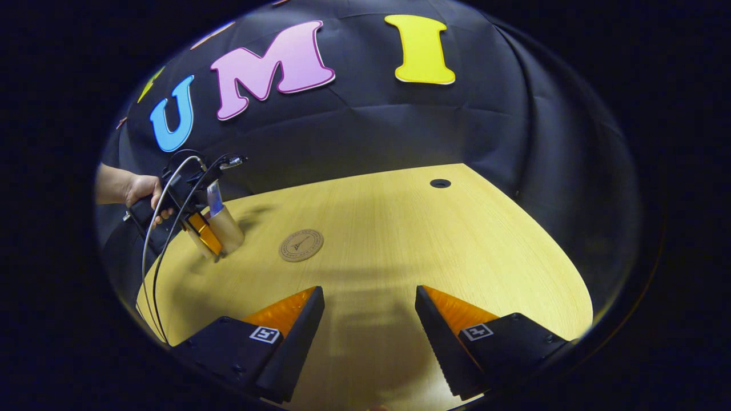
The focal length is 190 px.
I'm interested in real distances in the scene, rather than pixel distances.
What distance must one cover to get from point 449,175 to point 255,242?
55.1cm

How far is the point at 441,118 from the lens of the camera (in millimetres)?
429

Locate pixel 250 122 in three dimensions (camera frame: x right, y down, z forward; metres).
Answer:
(-0.334, -0.288, 0.394)

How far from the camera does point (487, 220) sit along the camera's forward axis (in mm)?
293

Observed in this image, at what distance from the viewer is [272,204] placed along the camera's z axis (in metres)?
0.54

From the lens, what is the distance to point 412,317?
176 millimetres

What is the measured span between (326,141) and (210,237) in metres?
0.42

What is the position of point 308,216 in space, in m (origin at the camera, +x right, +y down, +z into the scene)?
(-0.142, 0.017, 0.432)

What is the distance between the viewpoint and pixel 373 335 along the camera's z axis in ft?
0.53

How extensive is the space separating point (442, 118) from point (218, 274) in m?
0.72

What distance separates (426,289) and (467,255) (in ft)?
0.48

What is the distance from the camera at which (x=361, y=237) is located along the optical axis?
329 mm

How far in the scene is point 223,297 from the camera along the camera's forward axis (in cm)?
22.3

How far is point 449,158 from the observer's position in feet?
1.76

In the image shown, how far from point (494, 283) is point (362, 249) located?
0.709 feet

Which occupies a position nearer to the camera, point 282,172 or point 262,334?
point 262,334

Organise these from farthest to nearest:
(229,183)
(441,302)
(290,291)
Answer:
(229,183) → (290,291) → (441,302)

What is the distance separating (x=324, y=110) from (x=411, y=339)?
1.809ft

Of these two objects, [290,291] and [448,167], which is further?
[448,167]

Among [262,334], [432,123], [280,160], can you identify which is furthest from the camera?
[280,160]

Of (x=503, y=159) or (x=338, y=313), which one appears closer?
(x=338, y=313)

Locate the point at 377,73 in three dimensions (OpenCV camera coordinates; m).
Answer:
(0.029, -0.393, 0.339)

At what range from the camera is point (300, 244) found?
1.110 feet
